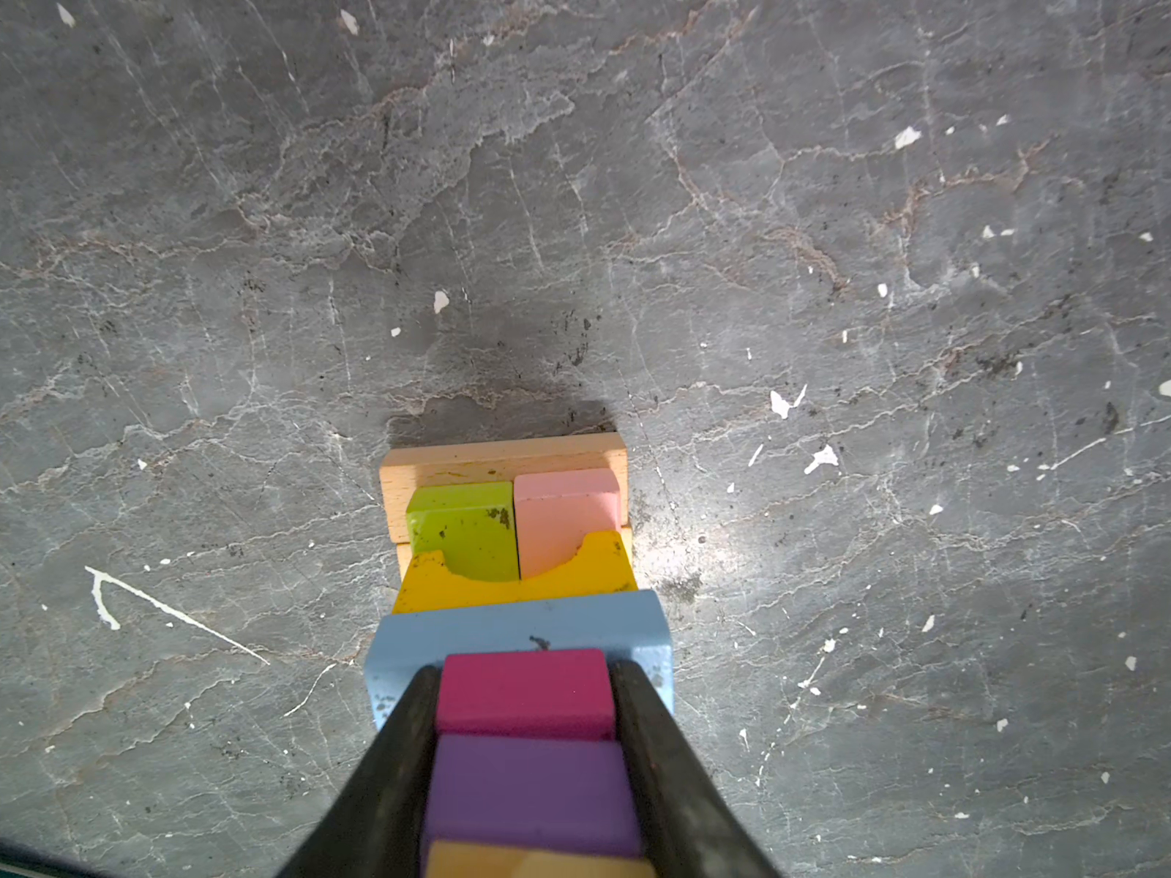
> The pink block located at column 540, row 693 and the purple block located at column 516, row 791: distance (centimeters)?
I'd say 1.4 centimeters.
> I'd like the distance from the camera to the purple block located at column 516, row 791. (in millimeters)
Roughly 71 millimeters.
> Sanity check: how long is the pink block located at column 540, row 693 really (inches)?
Around 1.1 inches long.
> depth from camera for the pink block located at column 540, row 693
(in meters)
It's about 0.083 meters away.
